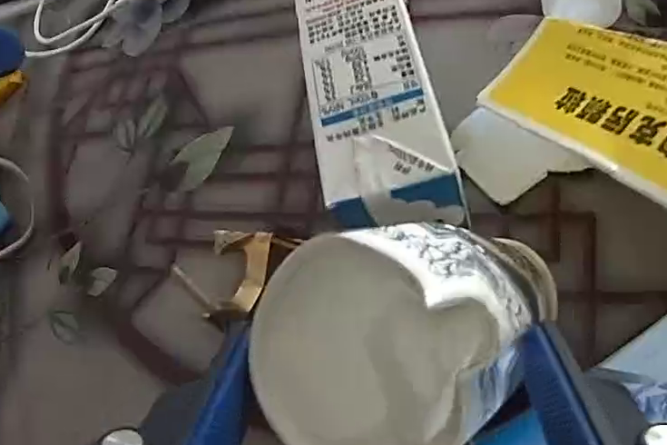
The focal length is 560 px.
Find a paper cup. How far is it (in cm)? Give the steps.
Position in the image: (386, 336)
Opposite edges: (270, 281), (504, 401)
Apparent size = √((504 - 270)² + (401 - 281)²) = 263 px
Actual size ≈ 5.2 cm
Distance from the camera = focal length × actual size / apparent size = 560 × 5.2 / 263 = 11.1 cm
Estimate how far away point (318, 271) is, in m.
0.104
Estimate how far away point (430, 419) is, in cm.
9.7
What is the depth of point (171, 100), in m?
0.268
